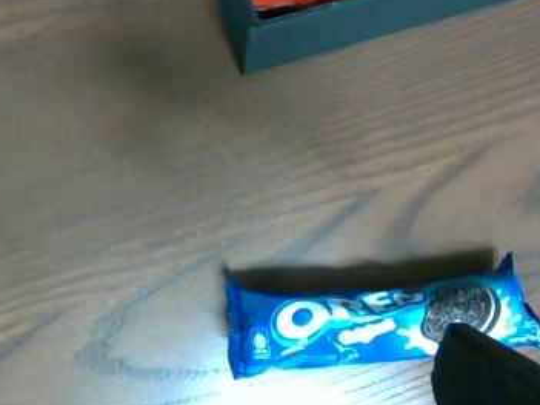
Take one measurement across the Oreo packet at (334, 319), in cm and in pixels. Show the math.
True size ≈ 16.5 cm
Opposite edges: (232, 329), (524, 302)
Size in pixels = √((524 - 232)² + (329 - 302)²) = 293 px
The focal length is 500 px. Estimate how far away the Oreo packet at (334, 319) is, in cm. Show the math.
Distance = focal length · true size / size in pixels = 500 · 16.5 / 293 = 28.2 cm
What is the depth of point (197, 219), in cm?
33.0
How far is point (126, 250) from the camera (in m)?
0.329
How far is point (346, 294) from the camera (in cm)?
29.1
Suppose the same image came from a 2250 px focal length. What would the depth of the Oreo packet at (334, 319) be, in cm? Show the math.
Distance = focal length · true size / size in pixels = 2250 · 16.5 / 293 = 126.7 cm
